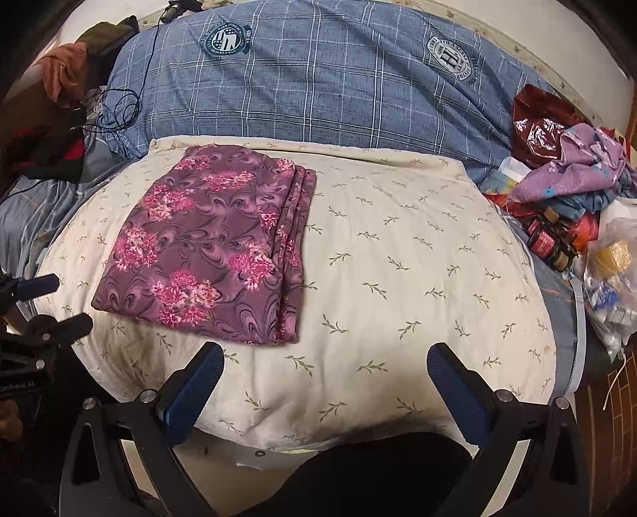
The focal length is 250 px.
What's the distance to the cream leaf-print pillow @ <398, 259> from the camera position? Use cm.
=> ~26.3 cm
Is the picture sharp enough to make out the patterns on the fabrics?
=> Yes, the fabric patterns are in clear focus.
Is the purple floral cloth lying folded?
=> Yes, it's folded.
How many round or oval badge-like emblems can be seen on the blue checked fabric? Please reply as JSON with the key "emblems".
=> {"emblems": 2}
